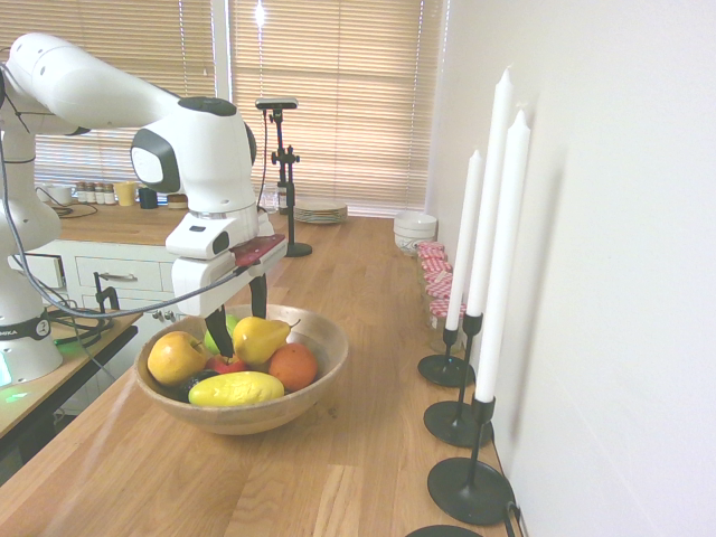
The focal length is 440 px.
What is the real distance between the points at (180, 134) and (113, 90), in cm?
24.1
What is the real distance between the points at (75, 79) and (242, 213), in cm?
33.9
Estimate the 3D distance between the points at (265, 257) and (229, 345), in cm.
14.1
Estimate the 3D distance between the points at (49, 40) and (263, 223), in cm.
42.8
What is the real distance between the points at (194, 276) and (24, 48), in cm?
47.5
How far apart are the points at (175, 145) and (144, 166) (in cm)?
6.2
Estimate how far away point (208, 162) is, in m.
0.524
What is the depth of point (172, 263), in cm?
54.6
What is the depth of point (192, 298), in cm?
54.3
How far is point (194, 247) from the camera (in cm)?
52.7
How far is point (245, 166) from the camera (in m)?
0.554
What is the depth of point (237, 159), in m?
0.540
